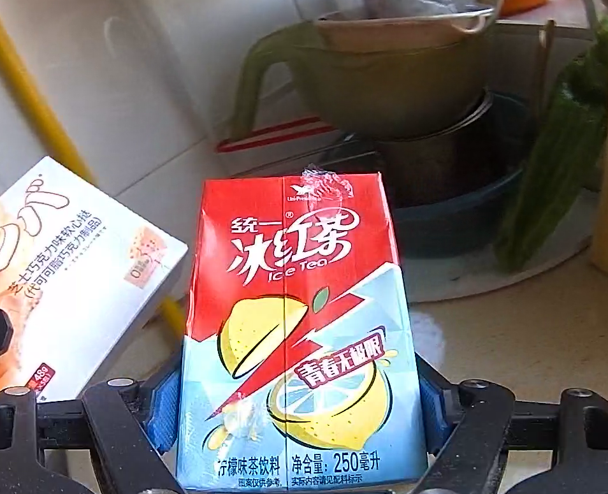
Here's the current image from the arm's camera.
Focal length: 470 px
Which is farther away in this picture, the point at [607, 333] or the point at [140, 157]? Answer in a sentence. The point at [140, 157] is further.
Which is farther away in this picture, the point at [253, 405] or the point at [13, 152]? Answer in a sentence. The point at [13, 152] is further.
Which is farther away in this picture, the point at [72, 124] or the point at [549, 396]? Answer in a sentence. The point at [72, 124] is further.
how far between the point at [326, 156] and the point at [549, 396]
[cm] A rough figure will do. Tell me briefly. 28 cm or so.
